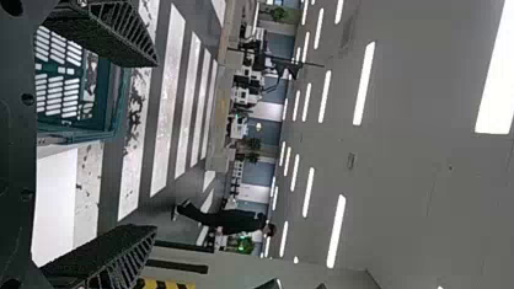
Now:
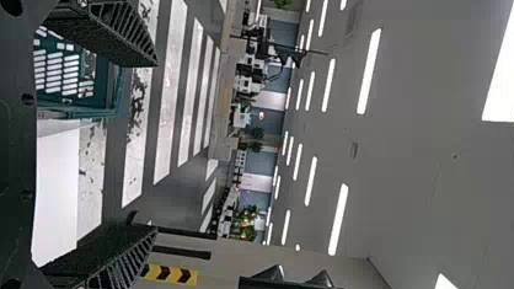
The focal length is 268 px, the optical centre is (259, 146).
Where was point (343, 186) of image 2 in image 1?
[341, 197]
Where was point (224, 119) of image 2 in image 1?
[221, 131]
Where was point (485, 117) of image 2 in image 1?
[478, 129]
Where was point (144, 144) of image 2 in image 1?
[141, 156]
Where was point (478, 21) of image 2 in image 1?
[468, 36]
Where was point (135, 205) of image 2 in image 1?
[131, 219]
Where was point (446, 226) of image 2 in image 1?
[444, 238]
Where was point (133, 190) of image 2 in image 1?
[129, 202]
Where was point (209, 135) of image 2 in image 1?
[206, 147]
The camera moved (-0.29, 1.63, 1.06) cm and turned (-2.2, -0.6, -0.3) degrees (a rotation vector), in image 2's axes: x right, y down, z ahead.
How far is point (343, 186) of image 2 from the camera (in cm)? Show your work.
In image 1: (341, 197)
Lens distortion: small
With the camera's turn undone = (341, 197) rotated by (2.2, 0.6, 0.3) degrees = (343, 187)
Parallax in y = 187 - 186 = 1 px, too small to triangulate
Depth by eye ≈ 430.1 cm
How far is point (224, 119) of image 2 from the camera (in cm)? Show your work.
In image 1: (221, 131)
Lens distortion: small
With the camera's turn undone = (221, 131) rotated by (2.2, 0.6, 0.3) degrees = (224, 120)
Parallax in y = 120 - 119 = 1 px, too small to triangulate
Depth by eye ≈ 696.0 cm
